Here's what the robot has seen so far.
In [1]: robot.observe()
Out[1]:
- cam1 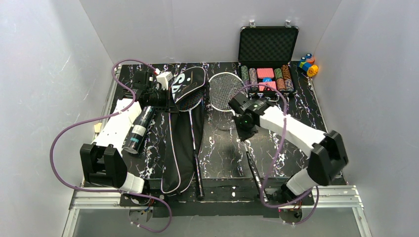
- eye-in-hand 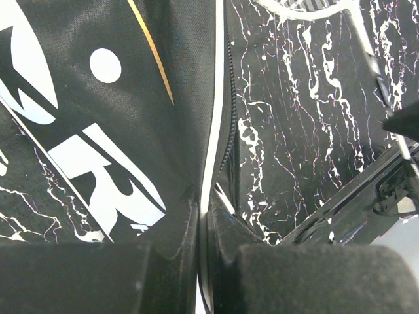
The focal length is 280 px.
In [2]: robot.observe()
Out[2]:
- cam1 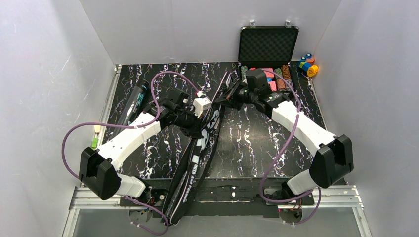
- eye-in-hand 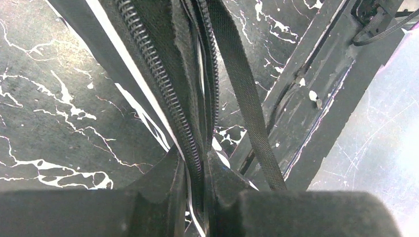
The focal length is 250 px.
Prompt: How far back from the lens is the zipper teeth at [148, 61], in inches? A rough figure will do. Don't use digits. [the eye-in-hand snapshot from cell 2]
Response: Three inches

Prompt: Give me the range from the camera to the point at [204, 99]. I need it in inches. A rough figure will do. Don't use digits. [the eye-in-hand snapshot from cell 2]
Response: Four inches

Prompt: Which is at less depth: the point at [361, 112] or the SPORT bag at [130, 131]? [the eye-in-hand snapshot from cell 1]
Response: The SPORT bag at [130, 131]

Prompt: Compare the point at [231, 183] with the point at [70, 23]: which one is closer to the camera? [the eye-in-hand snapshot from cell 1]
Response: The point at [70, 23]

